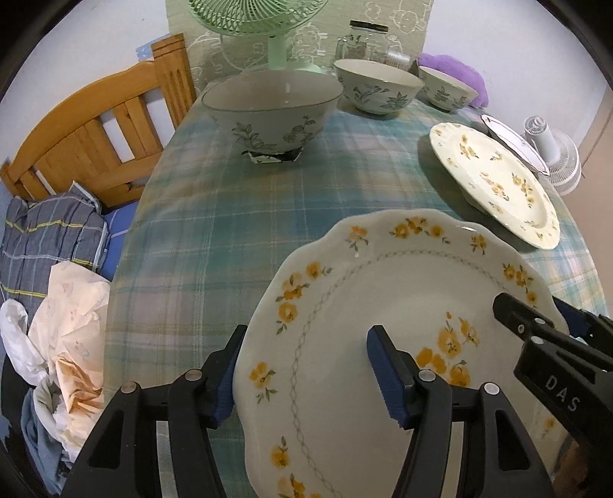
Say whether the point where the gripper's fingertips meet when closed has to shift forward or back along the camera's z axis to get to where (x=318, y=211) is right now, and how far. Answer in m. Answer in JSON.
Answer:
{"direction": "forward", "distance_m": 0.049}

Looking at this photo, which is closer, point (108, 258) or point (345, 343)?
point (345, 343)

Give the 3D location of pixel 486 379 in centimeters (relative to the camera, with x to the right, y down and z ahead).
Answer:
(11.1, 7.0, 10.4)

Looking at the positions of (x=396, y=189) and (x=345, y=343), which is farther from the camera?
(x=396, y=189)

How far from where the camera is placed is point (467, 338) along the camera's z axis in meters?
0.120

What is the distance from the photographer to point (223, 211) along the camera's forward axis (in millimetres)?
177

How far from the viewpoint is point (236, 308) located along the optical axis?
14.1 cm

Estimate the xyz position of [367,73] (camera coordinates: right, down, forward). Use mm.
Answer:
(88, -289, 255)

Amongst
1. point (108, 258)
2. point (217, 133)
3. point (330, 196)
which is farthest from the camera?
point (108, 258)

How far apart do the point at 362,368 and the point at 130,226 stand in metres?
0.218

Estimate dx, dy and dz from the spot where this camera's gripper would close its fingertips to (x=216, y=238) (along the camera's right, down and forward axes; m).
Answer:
(-0.068, -0.056, 0.034)

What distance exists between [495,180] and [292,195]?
26.2 cm

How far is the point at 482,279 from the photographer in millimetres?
132

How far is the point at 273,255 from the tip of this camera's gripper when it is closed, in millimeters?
57

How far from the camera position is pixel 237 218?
0.570ft

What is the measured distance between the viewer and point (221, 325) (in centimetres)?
13.6

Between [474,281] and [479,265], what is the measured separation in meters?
0.013

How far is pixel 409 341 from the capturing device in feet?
0.395

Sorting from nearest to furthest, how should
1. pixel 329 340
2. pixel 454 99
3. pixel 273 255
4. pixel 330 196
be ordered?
pixel 329 340, pixel 273 255, pixel 330 196, pixel 454 99

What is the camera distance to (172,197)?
0.606 ft

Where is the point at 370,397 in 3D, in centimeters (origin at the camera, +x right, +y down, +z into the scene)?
(3.2, 6.6, 10.4)

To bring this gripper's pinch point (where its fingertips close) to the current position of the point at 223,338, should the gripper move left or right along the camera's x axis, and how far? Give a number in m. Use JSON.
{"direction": "left", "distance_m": 0.051}

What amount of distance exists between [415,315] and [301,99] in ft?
0.725

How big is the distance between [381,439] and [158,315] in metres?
0.156

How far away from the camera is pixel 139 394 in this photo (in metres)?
0.057

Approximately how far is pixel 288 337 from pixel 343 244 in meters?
0.057

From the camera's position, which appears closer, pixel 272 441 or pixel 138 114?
pixel 272 441
